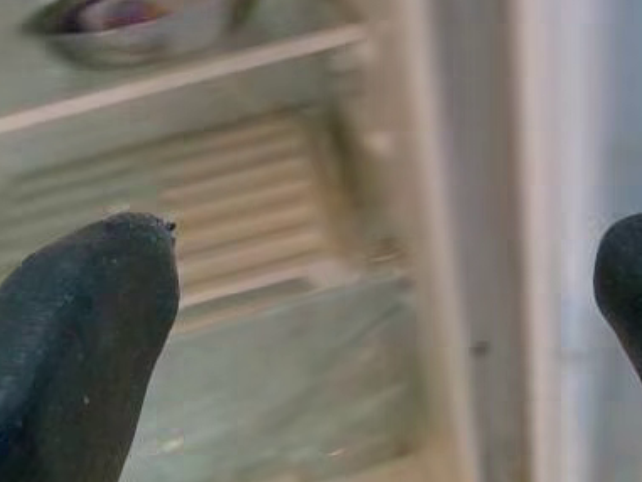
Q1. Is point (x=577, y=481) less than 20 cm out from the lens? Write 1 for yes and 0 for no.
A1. 0

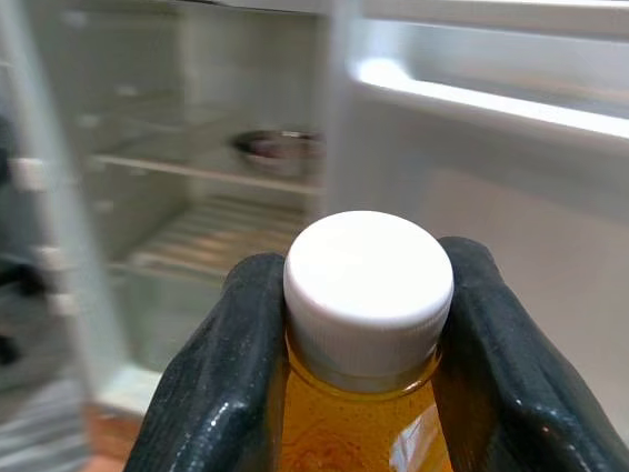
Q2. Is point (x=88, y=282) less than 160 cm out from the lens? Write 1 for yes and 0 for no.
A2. 1

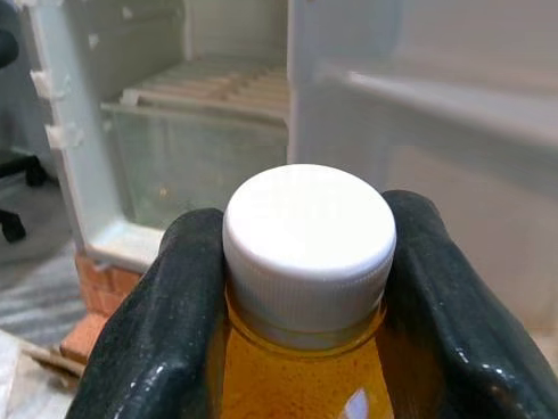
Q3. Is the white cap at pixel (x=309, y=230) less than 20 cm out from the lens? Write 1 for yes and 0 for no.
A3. 1

